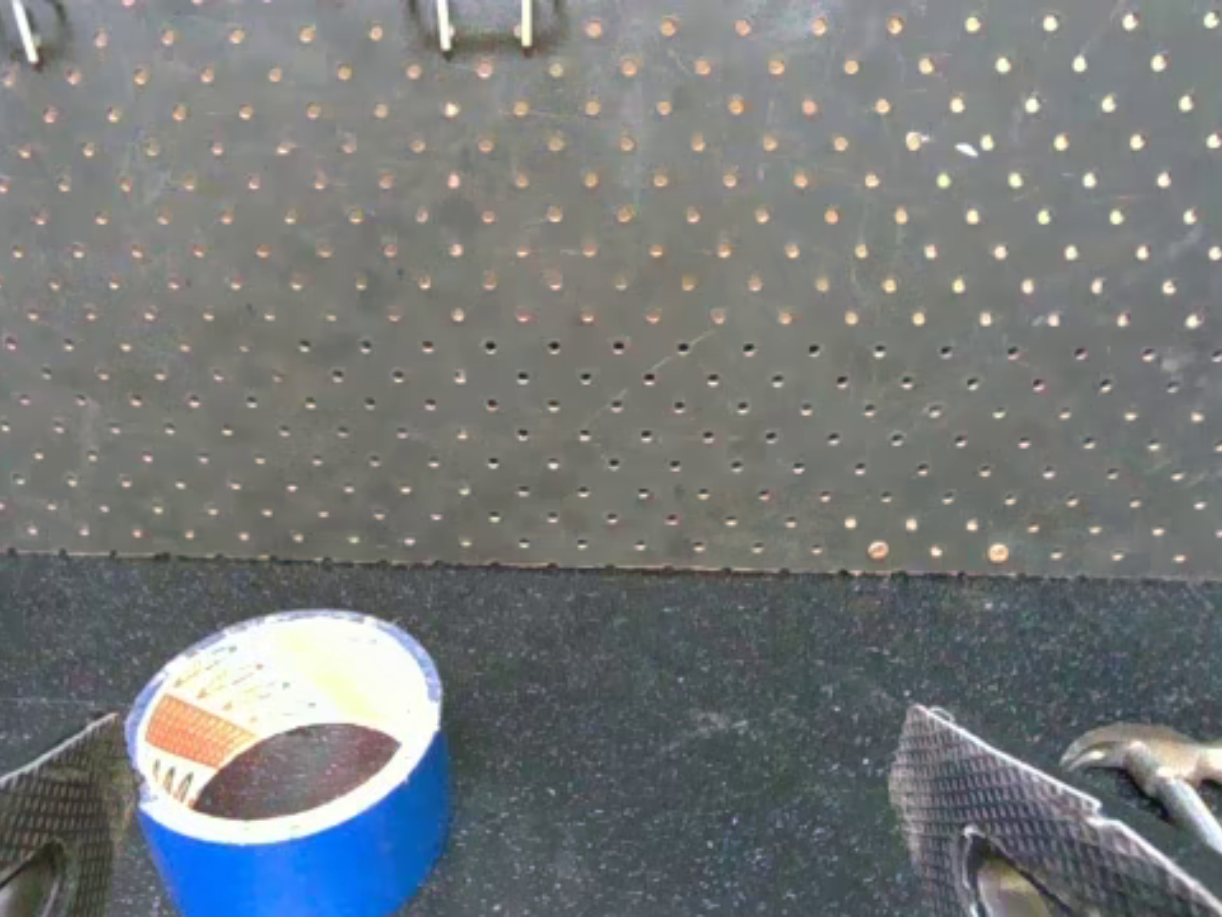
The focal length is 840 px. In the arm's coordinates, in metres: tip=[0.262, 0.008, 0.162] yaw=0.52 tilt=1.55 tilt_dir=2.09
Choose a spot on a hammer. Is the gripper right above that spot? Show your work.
Hammer: at (1167, 760)
Where the gripper would land: below the picture
Error right in the picture ≈ 0.205 m
Error up in the picture ≈ 0.117 m
Picture right, in the arm's axes = (cos(yaw), sin(yaw)) = (cos(0.52), sin(0.52)) = (0.868, 0.497)
Picture up, in the arm's axes = (-sin(yaw), cos(yaw)) = (-0.497, 0.868)
Move = error right · picture right + error up · picture up = 0.205 · (0.868, 0.497) + 0.117 · (-0.497, 0.868) = (0.120, 0.203) m
Target = tip + move = (0.262, 0.008) + (0.120, 0.203) = (0.382, 0.211) m
Length of the move = √(0.120² + 0.203²) = 0.236 m
Lined up (within 0.02 m)? 0.236 ≥ 0.02, so no
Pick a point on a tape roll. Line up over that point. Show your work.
Tape roll: at (291, 762)
Where the gripper would land: below the picture
Error right in the picture ≈ -0.082 m
Error up in the picture ≈ 0.126 m
Picture right, in the arm's axes = (cos(yaw), sin(yaw)) = (cos(0.52), sin(0.52)) = (0.868, 0.497)
Picture up, in the arm's axes = (-sin(yaw), cos(yaw)) = (-0.497, 0.868)
Move = error right · picture right + error up · picture up = -0.082 · (0.868, 0.497) + 0.126 · (-0.497, 0.868) = (-0.134, 0.069) m
Target = tip + move = (0.262, 0.008) + (-0.134, 0.069) = (0.128, 0.077) m
Length of the move = √((-0.134)² + 0.069²) = 0.151 m
Lined up before moving (within 0.02 m)? 0.151 ≥ 0.02, so no
